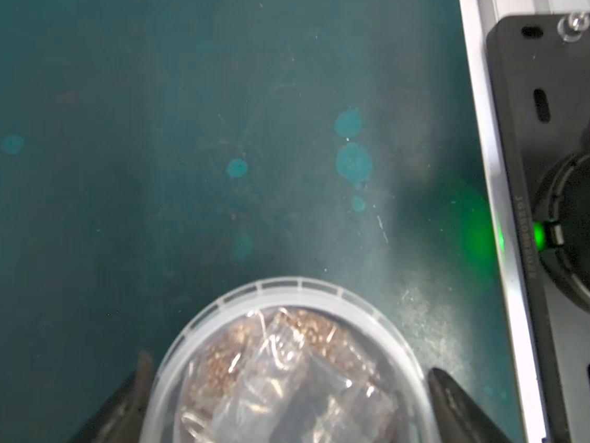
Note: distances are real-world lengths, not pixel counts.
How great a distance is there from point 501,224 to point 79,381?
19.0cm

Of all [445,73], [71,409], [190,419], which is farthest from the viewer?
[445,73]

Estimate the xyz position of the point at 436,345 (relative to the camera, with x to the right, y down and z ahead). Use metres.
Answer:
(0.060, 0.048, 0.155)

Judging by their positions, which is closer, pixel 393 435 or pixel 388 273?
pixel 393 435

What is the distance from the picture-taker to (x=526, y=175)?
0.15m

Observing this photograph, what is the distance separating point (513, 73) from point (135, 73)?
0.18 m

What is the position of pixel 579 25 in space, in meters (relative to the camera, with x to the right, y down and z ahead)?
(0.135, -0.088, 0.162)

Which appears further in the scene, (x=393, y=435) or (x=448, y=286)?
(x=448, y=286)

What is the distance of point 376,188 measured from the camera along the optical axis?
16.1 centimetres

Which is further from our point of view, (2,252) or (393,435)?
(2,252)

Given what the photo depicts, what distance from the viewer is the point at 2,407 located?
145mm

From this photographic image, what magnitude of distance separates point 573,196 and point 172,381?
15.3 centimetres

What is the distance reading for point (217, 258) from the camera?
154 mm

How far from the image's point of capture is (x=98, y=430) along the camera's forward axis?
77 millimetres

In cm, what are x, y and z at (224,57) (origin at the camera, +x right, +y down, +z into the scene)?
(-3.4, -7.4, 16.4)

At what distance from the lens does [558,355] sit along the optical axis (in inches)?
5.75

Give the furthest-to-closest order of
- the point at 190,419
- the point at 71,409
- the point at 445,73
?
the point at 445,73 → the point at 71,409 → the point at 190,419

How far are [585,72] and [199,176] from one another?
186 mm

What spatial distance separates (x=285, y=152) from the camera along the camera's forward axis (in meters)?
0.16

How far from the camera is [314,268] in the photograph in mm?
155

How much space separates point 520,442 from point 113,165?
0.670 ft

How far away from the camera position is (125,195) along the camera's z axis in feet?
0.51

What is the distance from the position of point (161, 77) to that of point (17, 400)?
14.0 centimetres
